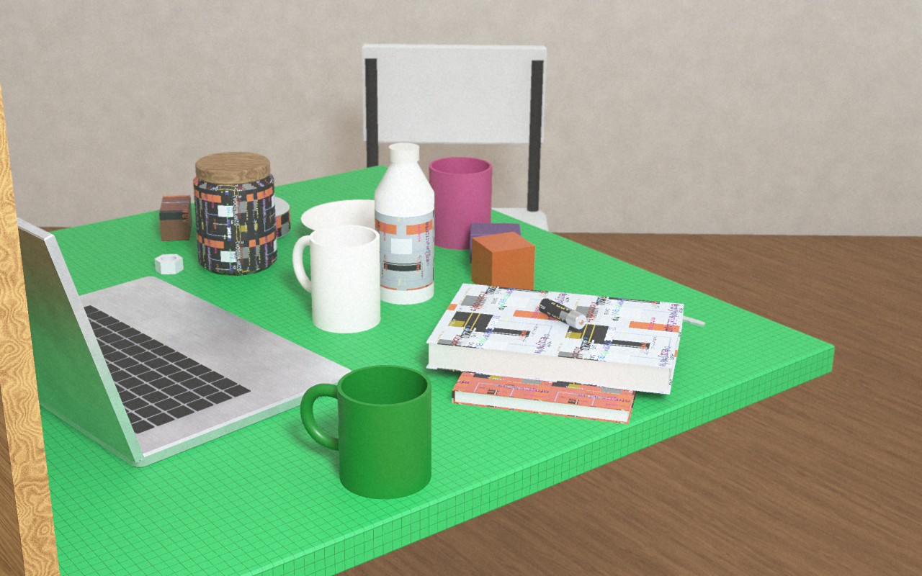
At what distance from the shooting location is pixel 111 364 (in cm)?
116.3

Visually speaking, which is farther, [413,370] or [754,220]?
[754,220]

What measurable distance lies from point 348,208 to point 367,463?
2.054ft

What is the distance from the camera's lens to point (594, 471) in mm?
2886

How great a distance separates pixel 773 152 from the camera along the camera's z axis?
427.0cm

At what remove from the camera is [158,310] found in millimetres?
1282

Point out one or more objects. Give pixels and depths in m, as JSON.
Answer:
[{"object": "nut", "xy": [168, 264], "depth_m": 1.402}, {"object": "mug", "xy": [342, 277], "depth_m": 1.244}]

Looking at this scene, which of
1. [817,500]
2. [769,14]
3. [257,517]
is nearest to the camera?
[257,517]

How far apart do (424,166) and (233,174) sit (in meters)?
2.947

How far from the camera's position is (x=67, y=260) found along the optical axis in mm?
1444

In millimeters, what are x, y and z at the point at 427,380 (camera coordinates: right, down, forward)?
(-25, 70, 991)

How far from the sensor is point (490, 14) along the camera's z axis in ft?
13.479

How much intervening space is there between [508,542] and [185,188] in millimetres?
2147

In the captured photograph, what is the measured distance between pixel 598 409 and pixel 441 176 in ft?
1.477

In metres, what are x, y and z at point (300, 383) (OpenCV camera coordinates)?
(-0.139, 0.083, 1.134)

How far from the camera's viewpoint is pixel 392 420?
3.136 ft

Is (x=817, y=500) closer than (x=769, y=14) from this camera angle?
Yes

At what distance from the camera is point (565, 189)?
431.9 centimetres
